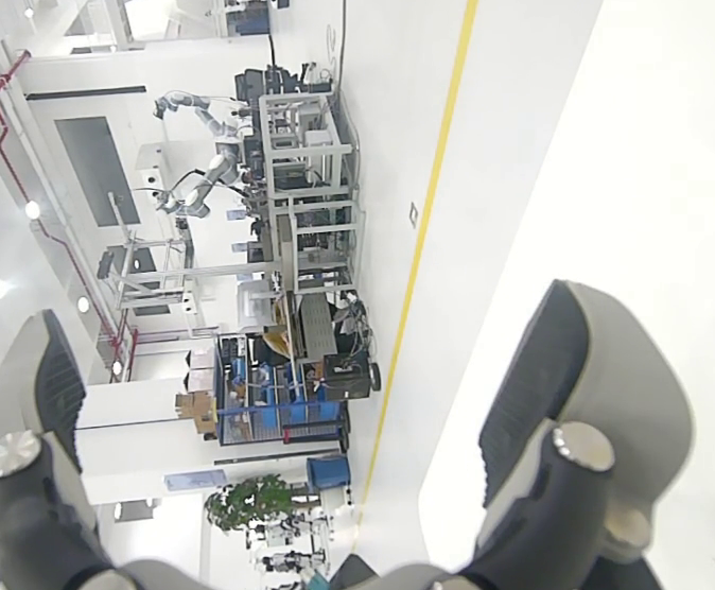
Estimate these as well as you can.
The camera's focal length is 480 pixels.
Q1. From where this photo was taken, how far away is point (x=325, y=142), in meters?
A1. 4.187 m

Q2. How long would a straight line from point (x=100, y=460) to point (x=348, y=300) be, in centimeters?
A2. 377.3 cm

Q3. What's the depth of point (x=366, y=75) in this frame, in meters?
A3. 3.680 m

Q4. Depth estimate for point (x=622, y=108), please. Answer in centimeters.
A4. 31.7 cm

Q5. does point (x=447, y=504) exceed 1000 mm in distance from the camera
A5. no

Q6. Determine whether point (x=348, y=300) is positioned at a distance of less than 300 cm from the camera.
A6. no

